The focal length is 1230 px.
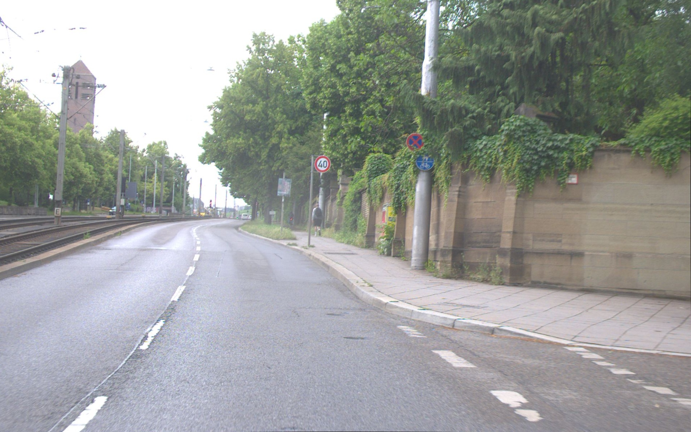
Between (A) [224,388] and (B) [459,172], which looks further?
(B) [459,172]

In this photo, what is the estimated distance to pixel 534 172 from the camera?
77.2ft

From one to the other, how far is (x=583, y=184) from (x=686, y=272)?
249cm

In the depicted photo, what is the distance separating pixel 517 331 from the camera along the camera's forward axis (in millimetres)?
15167

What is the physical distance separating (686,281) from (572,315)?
17.4ft

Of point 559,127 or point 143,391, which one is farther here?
point 559,127

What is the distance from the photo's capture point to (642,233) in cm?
2295

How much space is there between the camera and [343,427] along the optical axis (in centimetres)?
850

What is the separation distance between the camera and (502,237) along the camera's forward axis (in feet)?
80.2

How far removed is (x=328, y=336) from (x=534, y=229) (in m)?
9.98

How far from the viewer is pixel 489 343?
14.2m

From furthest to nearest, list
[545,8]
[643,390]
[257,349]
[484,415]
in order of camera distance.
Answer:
[545,8] → [257,349] → [643,390] → [484,415]

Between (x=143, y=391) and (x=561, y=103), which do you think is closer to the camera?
(x=143, y=391)

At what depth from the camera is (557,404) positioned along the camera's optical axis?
9.61 metres

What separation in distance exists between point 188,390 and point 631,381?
13.7ft

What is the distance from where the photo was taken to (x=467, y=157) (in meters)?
25.0

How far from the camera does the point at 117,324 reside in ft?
48.5

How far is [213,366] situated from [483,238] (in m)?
14.4

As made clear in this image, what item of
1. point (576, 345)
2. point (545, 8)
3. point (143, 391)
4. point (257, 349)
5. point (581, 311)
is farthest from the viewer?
point (545, 8)

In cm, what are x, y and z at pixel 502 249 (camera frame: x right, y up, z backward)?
(316, -74, -2447)

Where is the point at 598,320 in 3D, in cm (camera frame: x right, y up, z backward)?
(362, -154, -1752)

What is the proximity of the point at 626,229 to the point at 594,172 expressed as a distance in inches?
48.9

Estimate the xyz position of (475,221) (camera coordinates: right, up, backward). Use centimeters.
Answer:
(272, -19, -2533)
